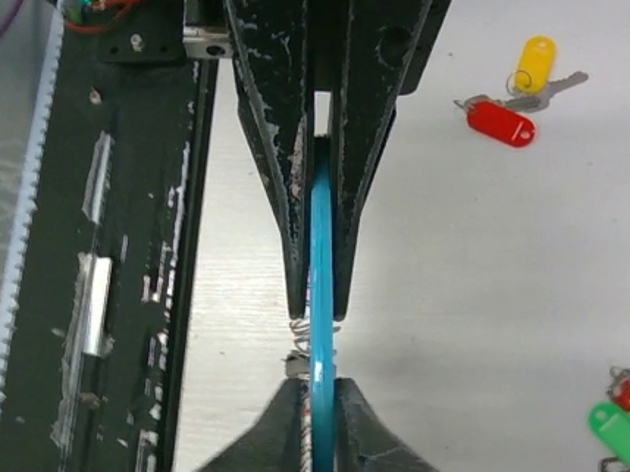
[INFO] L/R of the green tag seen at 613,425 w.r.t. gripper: Right
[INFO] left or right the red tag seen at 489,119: Right
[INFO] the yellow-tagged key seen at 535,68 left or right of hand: Right
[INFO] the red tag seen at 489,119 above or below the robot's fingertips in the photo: Above
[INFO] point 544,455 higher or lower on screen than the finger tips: Lower
